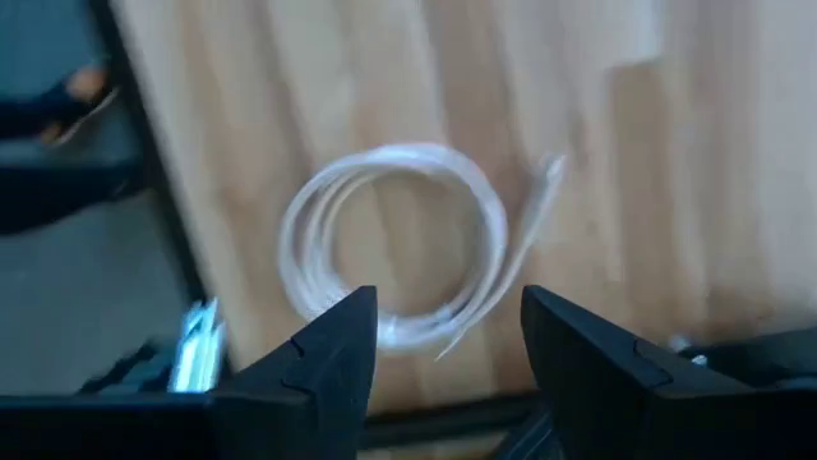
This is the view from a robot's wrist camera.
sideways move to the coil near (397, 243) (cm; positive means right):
-2.3
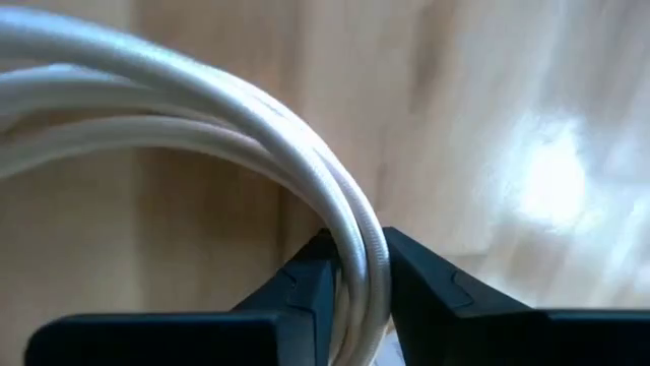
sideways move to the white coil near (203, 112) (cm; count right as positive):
-3.9
